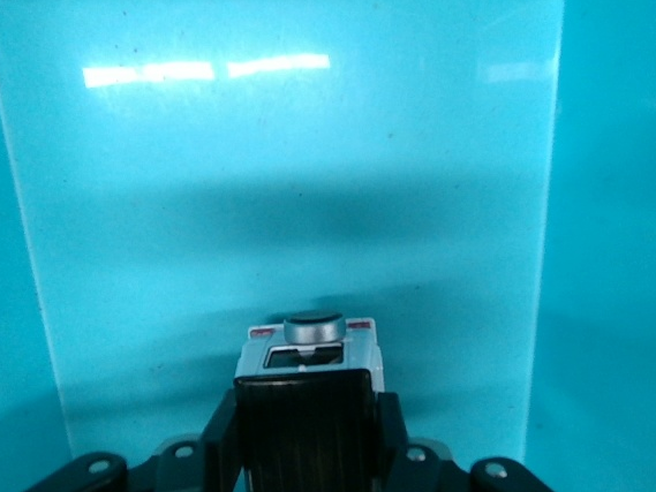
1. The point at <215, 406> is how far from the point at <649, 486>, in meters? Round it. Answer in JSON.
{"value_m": 0.17}
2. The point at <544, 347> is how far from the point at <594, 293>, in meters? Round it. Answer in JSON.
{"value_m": 0.04}
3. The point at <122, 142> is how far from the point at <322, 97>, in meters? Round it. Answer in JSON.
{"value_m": 0.08}
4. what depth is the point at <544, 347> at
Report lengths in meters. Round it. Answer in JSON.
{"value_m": 0.20}
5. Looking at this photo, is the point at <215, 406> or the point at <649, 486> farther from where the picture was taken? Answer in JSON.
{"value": "point at <215, 406>"}
